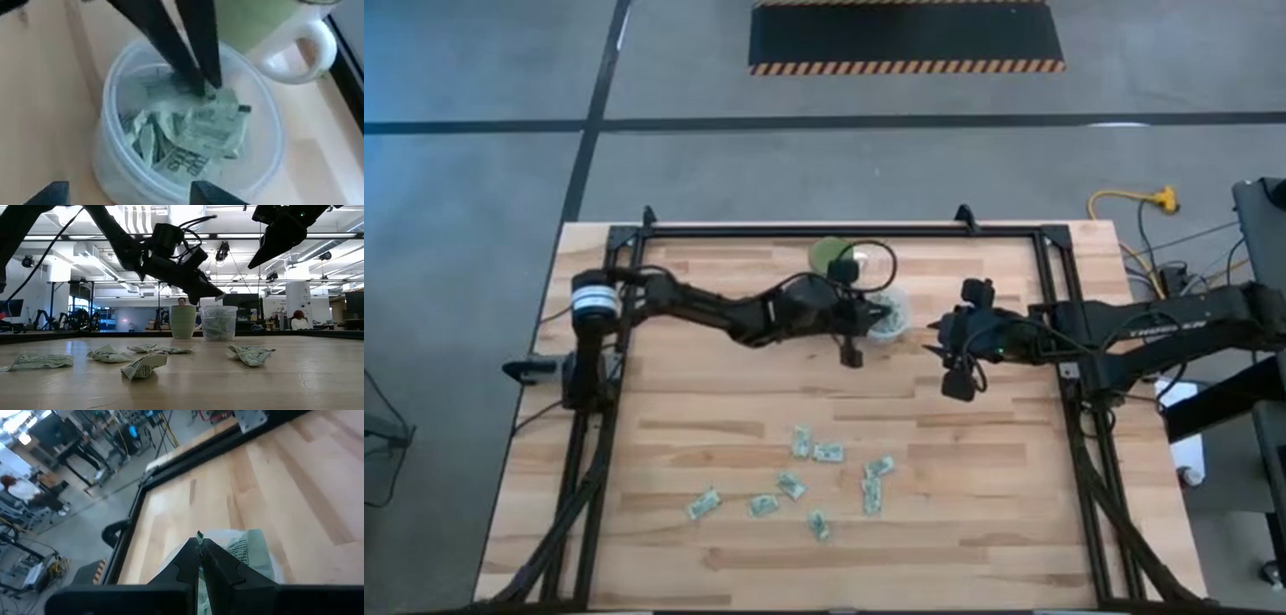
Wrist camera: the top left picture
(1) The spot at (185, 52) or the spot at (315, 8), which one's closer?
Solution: The spot at (185, 52).
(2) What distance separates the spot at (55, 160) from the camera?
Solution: 28.1 cm.
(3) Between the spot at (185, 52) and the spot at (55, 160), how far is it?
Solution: 13.5 cm.
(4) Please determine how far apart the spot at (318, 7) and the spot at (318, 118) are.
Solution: 12.8 cm.
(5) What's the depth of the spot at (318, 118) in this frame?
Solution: 40.4 cm.
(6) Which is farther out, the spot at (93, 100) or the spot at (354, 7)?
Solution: The spot at (354, 7).
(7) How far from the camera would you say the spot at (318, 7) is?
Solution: 30.6 cm.
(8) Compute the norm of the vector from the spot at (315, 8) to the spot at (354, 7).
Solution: 193.2 cm.
